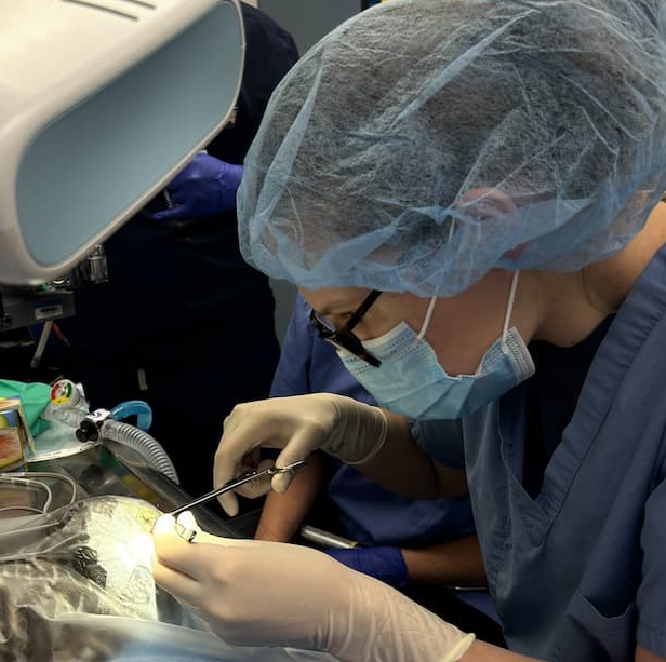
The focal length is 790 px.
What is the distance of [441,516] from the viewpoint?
151 centimetres

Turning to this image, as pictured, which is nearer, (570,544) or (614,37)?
(614,37)

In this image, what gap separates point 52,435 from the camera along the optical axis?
4.74 feet

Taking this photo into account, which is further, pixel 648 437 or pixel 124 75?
pixel 648 437

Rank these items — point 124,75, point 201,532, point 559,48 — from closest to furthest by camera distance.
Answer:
1. point 124,75
2. point 559,48
3. point 201,532

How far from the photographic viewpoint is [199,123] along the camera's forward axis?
47 centimetres

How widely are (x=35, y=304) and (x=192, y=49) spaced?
1.05m

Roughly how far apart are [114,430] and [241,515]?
42cm

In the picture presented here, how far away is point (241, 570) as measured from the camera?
87cm

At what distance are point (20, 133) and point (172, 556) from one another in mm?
645

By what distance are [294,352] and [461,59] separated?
1073 mm

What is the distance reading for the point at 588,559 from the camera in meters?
0.95

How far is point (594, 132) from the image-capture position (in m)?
0.78

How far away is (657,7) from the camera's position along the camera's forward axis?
848mm

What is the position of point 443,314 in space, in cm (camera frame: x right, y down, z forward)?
(13, -2, 90)

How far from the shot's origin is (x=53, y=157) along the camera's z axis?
0.38 meters

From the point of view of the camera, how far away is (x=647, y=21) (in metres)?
0.83

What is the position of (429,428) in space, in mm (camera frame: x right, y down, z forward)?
(169, 171, 1387)

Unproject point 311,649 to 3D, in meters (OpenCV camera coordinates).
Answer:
(-0.02, 0.36, 0.89)

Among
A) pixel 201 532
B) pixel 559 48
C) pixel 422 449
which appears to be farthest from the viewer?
pixel 422 449

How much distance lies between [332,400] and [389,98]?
2.37 ft

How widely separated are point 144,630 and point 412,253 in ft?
1.59

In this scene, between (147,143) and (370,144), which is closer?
(147,143)
